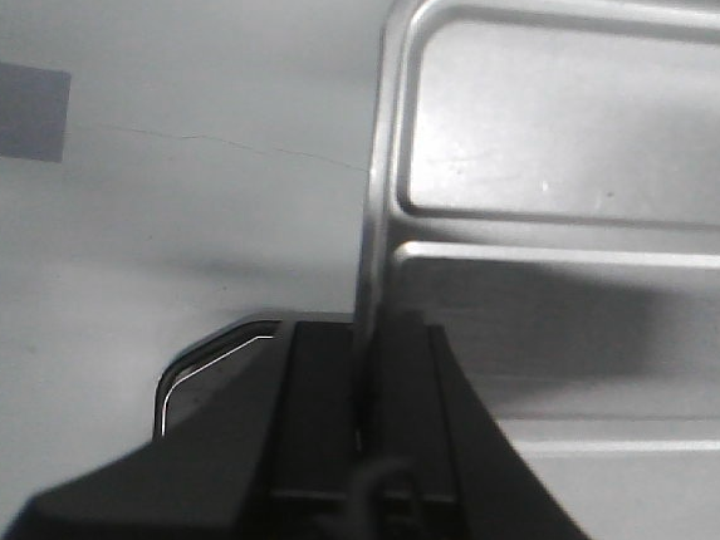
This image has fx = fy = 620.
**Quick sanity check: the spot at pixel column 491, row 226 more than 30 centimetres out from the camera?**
No

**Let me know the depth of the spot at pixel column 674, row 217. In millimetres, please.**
157

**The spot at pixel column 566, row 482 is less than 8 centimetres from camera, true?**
No

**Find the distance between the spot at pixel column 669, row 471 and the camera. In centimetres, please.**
17.6

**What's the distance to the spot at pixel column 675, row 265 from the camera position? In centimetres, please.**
15.7

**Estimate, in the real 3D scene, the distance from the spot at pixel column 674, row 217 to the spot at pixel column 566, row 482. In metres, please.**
0.074

